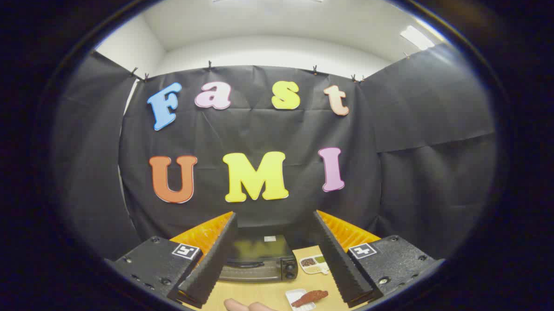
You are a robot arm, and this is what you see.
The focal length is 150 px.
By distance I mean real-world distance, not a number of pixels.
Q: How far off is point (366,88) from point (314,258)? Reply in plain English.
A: ~59.6 in
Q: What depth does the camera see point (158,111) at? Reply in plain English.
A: Roughly 33.0 in from the viewpoint.
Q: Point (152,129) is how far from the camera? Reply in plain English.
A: Roughly 32.3 in from the viewpoint.
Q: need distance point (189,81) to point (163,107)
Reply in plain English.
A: I get 12.7 in.
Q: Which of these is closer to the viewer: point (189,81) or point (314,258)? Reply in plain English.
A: Point (314,258), I think.
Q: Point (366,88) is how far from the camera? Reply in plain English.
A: Estimated at 41.4 in.
